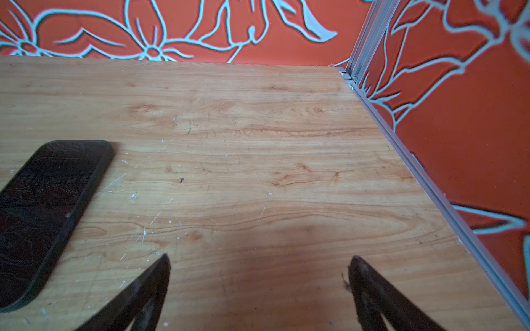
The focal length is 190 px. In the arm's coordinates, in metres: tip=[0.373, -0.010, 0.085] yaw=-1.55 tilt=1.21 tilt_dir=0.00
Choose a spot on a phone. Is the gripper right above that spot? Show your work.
Phone: pixel (45, 198)
Spot straight below the gripper: (252, 293)
Gap right in the picture: about -0.193 m
Gap up in the picture: about 0.067 m
Picture right, in the arm's axes = (cos(yaw), sin(yaw)) = (cos(-1.55), sin(-1.55)) = (0.021, -1.000)
Picture up, in the arm's axes = (-sin(yaw), cos(yaw)) = (1.000, 0.021)
Move = gap right * picture right + gap up * picture up = -0.193 * (0.021, -1.000) + 0.067 * (1.000, 0.021) = (0.063, 0.194) m
Goal = tip + move = (0.373, -0.010) + (0.063, 0.194) = (0.436, 0.184) m
Length of the move = sqrt(0.063^2 + 0.194^2) = 0.204 m
Lined up (within 0.02 m)? 0.204 >= 0.02, so no
